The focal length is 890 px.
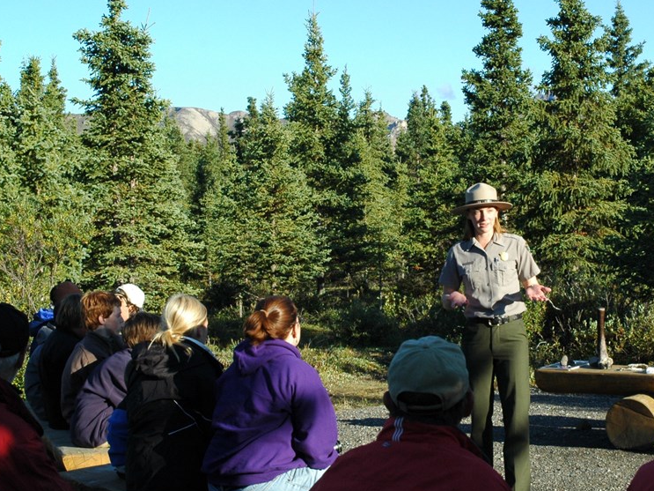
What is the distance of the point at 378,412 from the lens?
35.2 ft

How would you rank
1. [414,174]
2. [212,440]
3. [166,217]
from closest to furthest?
1. [212,440]
2. [166,217]
3. [414,174]

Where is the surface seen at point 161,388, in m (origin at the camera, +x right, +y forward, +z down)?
(-0.80, 4.32, 0.69)

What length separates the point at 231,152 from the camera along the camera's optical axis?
153 feet

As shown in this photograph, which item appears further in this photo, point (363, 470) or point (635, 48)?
point (635, 48)

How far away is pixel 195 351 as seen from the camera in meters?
4.48

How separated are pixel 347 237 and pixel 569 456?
2491 centimetres

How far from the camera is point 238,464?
162 inches

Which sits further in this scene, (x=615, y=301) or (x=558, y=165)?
(x=558, y=165)

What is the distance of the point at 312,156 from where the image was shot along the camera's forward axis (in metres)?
35.7

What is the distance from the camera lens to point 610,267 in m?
16.6

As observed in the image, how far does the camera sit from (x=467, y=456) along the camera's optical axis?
232cm

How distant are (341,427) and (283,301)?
222 inches

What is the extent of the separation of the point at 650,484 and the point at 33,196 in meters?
20.8

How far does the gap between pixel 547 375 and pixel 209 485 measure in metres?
4.56

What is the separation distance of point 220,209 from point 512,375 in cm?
3168

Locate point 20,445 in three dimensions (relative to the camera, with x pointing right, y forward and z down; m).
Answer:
(-1.02, 3.00, 0.67)

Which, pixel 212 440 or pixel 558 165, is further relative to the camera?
pixel 558 165

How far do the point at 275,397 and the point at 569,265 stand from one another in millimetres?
16737

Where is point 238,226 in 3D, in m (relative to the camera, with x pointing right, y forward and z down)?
(-2.90, 29.57, -0.64)

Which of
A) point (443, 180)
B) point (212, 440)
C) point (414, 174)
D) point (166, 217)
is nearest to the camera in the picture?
point (212, 440)

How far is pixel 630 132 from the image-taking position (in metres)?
31.6

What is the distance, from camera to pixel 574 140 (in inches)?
840
